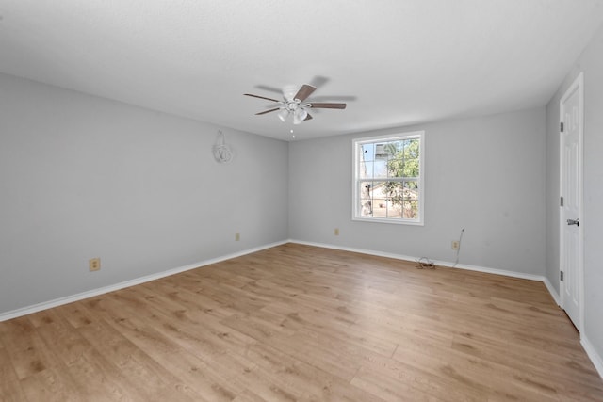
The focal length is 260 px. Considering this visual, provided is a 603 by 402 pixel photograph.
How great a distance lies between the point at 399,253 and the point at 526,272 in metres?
1.63

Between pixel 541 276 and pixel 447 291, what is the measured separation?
1482 mm

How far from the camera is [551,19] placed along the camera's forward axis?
1.62 meters

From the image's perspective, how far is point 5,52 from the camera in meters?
2.02

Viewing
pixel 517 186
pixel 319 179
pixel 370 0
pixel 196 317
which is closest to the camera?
pixel 370 0

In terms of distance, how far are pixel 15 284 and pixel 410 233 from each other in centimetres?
489

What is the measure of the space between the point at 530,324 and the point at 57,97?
504cm

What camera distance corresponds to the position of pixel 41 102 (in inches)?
103

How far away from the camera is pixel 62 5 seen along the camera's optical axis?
1.50 metres

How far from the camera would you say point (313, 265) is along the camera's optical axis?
4.07m

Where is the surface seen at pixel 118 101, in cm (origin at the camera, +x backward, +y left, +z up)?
(-314, 222, 121)

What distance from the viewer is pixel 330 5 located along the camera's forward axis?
4.91 ft

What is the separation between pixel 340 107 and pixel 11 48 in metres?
2.73

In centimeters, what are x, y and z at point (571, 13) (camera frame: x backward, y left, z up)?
(-157, -163, 113)

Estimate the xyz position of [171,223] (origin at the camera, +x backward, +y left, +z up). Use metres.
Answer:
(-3.73, 1.86, -0.32)

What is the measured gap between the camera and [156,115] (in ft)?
11.6

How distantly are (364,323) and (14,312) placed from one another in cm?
326

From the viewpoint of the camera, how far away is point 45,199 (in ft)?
8.68

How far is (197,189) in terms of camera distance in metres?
4.04

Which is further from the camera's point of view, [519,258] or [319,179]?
[319,179]

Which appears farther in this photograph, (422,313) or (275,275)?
(275,275)

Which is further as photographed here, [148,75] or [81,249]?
[81,249]

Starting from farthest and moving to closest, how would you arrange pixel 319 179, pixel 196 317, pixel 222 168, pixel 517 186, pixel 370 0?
pixel 319 179, pixel 222 168, pixel 517 186, pixel 196 317, pixel 370 0
